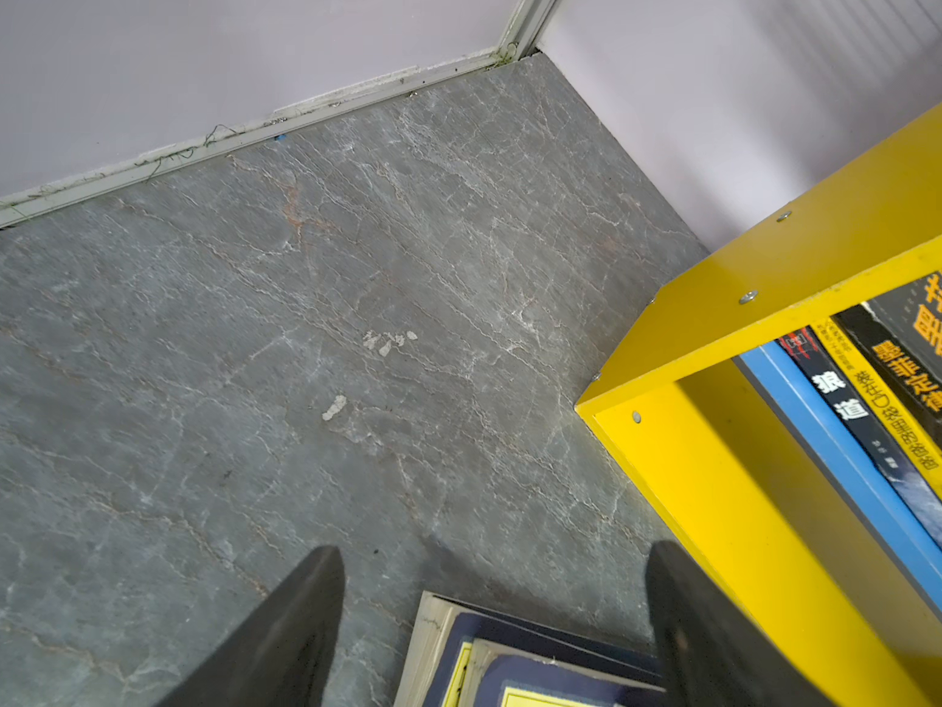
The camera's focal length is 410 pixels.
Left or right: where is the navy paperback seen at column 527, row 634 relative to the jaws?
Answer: Right
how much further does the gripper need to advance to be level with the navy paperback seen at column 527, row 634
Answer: 68 millimeters
